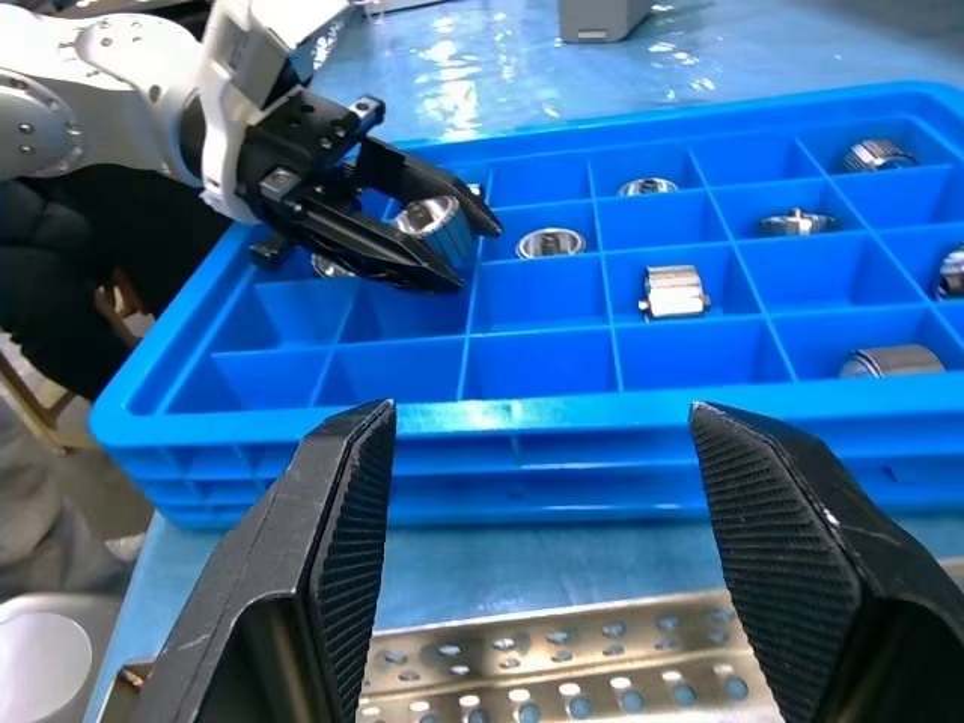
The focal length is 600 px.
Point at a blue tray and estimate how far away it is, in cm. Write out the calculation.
Pixel: (561, 350)
Endpoints: (161, 319), (934, 296)
Span in the image = √((934 − 161)² + (319 − 296)²) = 773 px
True span ≈ 29.5 cm
Depth = focal length × true span ÷ span in the image = 600 × 29.5 ÷ 773 = 22.9 cm
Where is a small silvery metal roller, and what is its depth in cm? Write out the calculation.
Pixel: (437, 222)
Endpoints: (410, 201), (473, 245)
Span in the image = √((473 − 410)² + (245 − 201)²) = 77 px
True span ≈ 3.3 cm
Depth = focal length × true span ÷ span in the image = 600 × 3.3 ÷ 77 = 25.7 cm
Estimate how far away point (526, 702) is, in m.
0.167
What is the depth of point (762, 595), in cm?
7.8
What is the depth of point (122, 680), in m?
0.154
